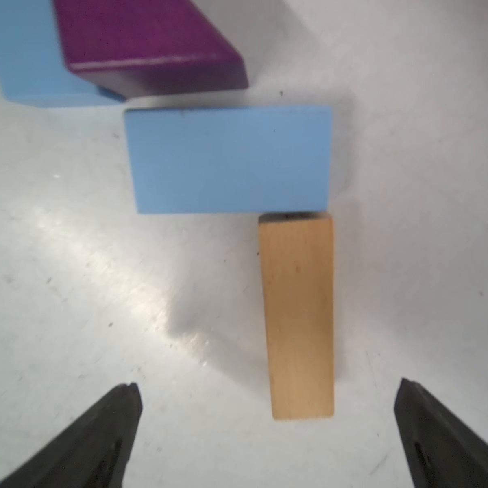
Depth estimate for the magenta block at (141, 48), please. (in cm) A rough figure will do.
6 centimeters
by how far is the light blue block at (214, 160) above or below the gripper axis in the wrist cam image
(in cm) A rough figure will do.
7 centimeters up
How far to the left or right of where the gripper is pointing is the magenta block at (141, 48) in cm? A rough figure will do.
3 centimeters to the left
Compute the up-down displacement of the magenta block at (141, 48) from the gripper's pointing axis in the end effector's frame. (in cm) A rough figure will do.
10 centimeters up
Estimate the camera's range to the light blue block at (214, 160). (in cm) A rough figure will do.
8 centimeters
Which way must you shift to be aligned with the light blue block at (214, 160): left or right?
left
